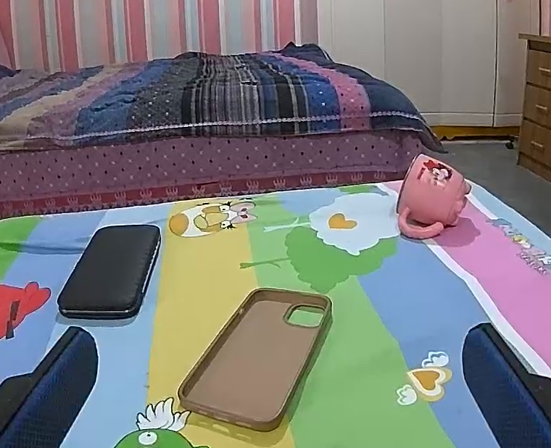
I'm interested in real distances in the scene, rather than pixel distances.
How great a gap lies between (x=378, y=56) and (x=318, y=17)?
42.4 centimetres

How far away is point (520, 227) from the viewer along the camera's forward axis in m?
0.501

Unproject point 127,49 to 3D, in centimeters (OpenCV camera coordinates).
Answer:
(-104.6, -121.8, 286.5)

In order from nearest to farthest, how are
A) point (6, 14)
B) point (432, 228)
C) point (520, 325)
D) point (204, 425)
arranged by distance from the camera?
point (204, 425)
point (520, 325)
point (432, 228)
point (6, 14)

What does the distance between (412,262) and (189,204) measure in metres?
0.289

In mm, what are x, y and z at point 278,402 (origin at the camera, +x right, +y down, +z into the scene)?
(2, 120, 285)

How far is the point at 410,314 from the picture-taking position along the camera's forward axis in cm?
36.6

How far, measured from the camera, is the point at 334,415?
276 millimetres

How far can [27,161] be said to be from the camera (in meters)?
1.156

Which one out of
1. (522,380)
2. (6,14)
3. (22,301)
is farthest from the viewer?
(6,14)

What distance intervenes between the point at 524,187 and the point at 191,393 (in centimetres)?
209.0

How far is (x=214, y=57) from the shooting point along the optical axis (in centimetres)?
234.7

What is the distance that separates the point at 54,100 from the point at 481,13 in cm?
247.7

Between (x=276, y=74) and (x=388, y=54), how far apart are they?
4.301 feet

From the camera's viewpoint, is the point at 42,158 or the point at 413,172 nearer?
the point at 413,172

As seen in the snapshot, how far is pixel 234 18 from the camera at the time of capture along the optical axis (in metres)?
2.862

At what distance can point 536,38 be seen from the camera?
6.169 ft

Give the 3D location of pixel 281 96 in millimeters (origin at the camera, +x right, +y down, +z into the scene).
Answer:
(17, -358, 1223)

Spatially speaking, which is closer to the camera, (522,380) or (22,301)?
(522,380)

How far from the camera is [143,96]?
1.282m

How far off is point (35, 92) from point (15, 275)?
1.672m

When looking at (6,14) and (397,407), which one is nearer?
(397,407)

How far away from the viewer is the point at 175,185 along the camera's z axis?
4.037 ft
